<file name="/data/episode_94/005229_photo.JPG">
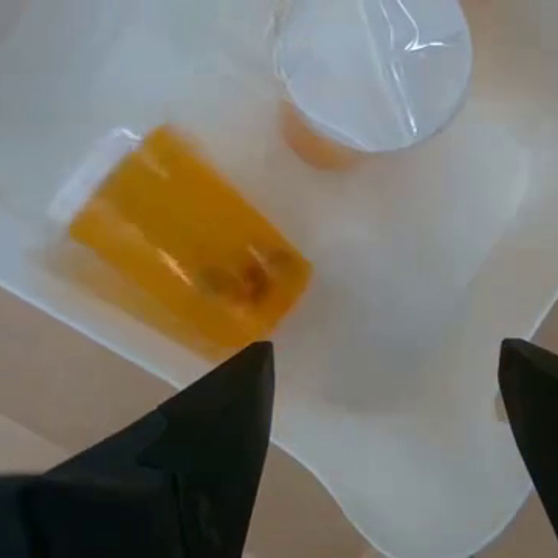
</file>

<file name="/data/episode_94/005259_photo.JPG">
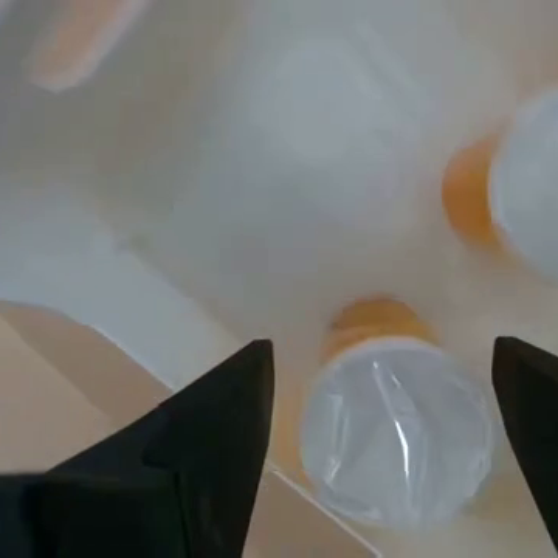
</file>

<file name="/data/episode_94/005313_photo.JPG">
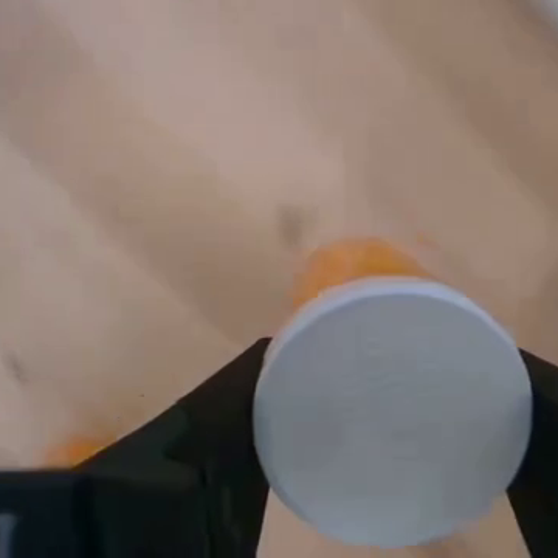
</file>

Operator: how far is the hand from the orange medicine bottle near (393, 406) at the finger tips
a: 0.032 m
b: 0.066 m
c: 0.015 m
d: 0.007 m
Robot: a: 0.032 m
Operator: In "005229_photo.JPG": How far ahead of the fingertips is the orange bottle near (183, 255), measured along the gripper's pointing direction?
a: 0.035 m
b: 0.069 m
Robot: b: 0.069 m
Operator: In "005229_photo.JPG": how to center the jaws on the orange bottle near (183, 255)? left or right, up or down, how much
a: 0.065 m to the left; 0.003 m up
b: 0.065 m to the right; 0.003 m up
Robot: a: 0.065 m to the left; 0.003 m up
